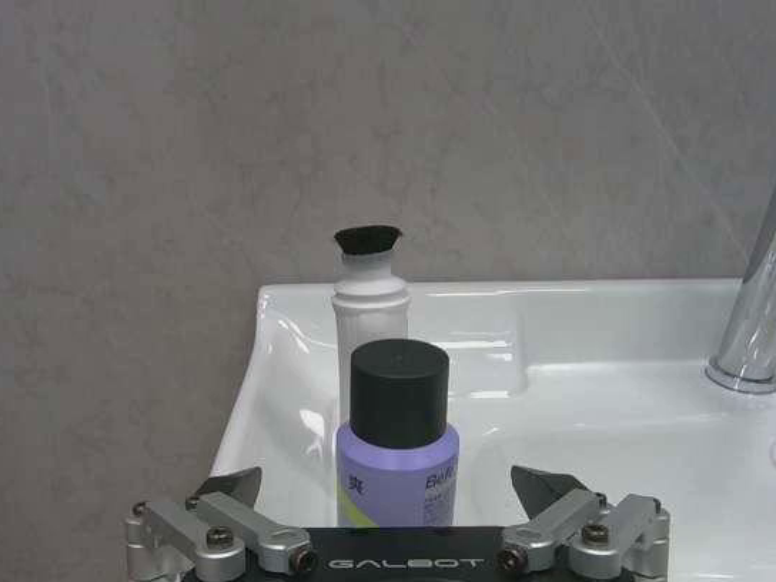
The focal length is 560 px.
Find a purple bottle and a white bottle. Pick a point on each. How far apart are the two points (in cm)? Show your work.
Purple bottle: at (395, 442), depth ≈ 18.6 cm
White bottle: at (371, 300), depth ≈ 26.3 cm
Difference across the image ≈ 5.4 cm
Depth difference = 26.3 - 18.6 = 7.7 cm
Straight-line distance = √(difference across the image² + depth difference²) = √(5.4² + 7.7²) = 9.4 cm
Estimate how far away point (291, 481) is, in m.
0.311
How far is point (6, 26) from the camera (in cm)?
39.4
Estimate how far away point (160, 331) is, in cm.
48.5
